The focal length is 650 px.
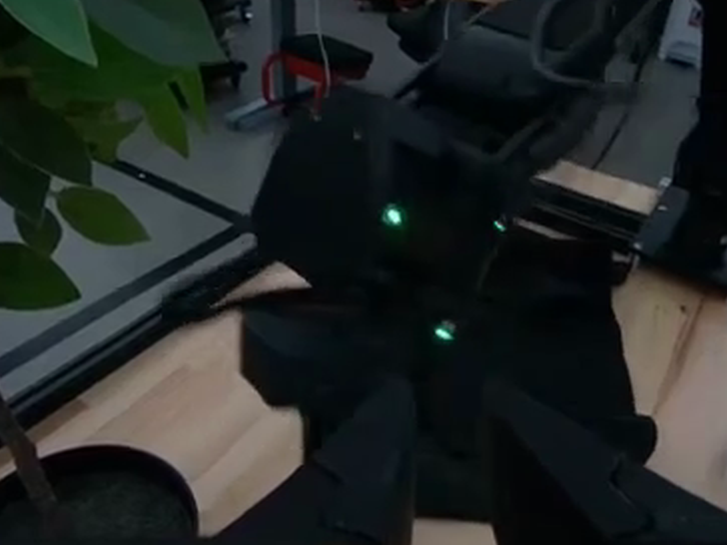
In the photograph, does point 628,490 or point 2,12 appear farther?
point 2,12

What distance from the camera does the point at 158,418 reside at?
19.82 inches

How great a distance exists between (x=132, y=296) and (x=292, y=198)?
1.874 metres

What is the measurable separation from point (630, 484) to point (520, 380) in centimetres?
49.4

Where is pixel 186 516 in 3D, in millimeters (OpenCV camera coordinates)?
(-92, 127, 335)

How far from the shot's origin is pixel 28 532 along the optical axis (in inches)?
13.01

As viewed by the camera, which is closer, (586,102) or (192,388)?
(586,102)

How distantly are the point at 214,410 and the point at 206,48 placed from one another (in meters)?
0.415

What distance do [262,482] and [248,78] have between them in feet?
10.849

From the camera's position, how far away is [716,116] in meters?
0.568

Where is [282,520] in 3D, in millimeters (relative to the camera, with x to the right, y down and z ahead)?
(-8, 24, 61)

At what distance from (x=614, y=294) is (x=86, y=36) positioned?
2.081 ft

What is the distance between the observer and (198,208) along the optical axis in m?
2.442

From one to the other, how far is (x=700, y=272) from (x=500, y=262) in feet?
0.707

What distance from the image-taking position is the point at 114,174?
2.643 m

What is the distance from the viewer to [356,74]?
303.8 centimetres

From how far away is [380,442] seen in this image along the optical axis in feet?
0.260

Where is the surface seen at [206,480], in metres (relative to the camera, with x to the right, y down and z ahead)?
(-0.111, 0.148, 0.458)

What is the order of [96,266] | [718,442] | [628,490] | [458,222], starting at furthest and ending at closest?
[96,266], [718,442], [458,222], [628,490]

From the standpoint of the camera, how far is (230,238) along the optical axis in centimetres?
228.6

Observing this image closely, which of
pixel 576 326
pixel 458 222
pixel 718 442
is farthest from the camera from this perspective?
pixel 576 326

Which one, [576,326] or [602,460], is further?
[576,326]

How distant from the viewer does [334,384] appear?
27.6 cm
